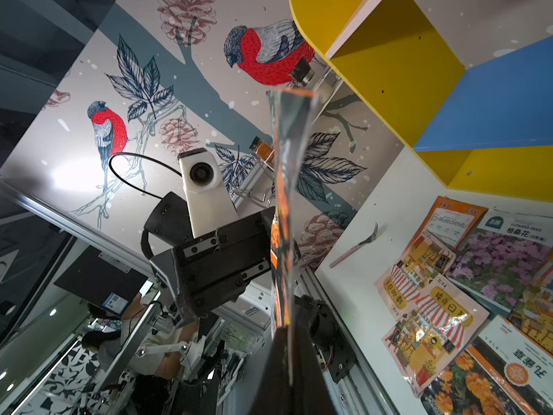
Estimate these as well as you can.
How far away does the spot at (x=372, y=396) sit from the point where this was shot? Looks like 17 in.
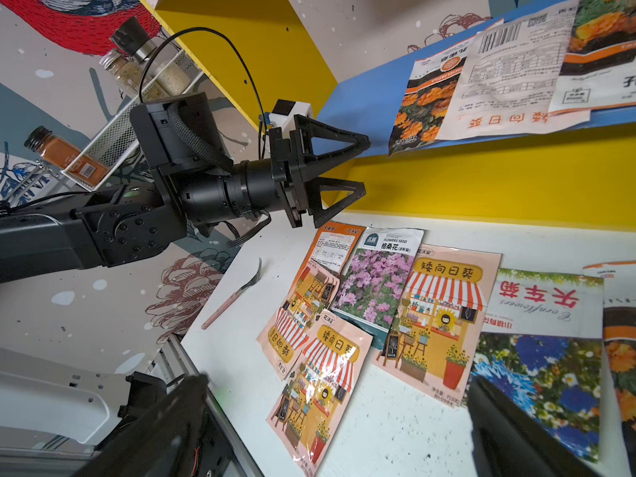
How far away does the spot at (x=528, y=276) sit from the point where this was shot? Looks like 11 in.
